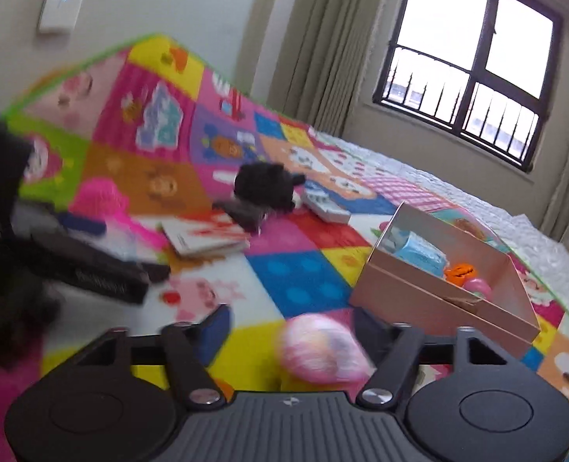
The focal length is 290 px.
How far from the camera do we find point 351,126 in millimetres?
2155

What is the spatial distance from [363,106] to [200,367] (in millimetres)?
2327

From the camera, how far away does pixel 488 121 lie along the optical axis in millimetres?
1721

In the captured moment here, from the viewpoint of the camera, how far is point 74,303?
0.593 feet

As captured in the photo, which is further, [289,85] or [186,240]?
[289,85]

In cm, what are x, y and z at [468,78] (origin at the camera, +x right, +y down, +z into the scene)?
(140.0, -119.1, 168.3)

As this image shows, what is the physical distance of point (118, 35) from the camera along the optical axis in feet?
2.62

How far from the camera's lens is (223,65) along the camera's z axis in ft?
4.47

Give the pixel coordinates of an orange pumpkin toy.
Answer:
[458, 272]

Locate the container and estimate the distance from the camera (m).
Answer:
(423, 301), 0.237 m

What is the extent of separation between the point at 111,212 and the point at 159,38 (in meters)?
0.48

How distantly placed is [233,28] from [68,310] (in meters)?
1.58

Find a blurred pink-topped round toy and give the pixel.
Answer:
[321, 352]

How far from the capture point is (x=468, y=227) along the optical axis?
588mm

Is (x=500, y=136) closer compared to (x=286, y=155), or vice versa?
(x=286, y=155)

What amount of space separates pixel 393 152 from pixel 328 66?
32.36 inches

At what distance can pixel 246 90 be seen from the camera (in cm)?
154.6

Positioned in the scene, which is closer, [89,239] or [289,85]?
[89,239]

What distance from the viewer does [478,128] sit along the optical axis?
1.78 meters

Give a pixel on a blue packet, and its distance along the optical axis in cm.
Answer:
[419,251], 32.1 cm

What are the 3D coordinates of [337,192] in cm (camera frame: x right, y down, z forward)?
(10.7, -7.8, 58.6)
